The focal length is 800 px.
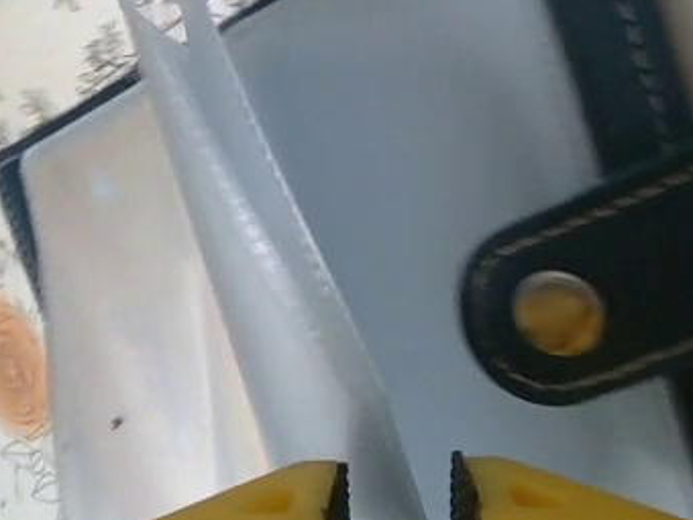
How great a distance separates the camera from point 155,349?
0.556 feet

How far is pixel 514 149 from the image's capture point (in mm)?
112

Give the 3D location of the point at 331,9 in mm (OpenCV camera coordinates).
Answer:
(-2, -40, 124)

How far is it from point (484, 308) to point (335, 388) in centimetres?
3.4

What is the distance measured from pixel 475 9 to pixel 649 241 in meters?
0.04

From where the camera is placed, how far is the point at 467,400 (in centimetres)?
12.7

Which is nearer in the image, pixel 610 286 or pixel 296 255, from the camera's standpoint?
pixel 610 286

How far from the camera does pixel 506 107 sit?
11.1cm

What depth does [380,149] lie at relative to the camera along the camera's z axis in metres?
0.13

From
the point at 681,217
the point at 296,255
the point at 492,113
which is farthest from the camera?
the point at 296,255

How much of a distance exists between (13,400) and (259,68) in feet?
0.46

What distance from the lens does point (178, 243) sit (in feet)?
0.51

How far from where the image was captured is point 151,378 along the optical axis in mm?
172

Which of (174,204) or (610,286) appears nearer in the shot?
(610,286)

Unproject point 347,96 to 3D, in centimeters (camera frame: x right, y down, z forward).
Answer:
(0.0, -2.6, 12.7)

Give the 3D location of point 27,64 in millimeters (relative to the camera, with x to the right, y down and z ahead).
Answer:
(-76, -47, 190)

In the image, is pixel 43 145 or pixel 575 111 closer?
pixel 575 111

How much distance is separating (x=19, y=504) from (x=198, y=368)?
0.11 m

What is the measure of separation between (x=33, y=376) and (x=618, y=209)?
0.575 feet

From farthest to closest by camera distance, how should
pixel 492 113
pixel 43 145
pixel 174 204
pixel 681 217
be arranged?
pixel 43 145 → pixel 174 204 → pixel 492 113 → pixel 681 217

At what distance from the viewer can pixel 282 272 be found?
132 millimetres

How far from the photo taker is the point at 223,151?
136 mm

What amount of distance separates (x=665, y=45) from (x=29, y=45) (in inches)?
5.86
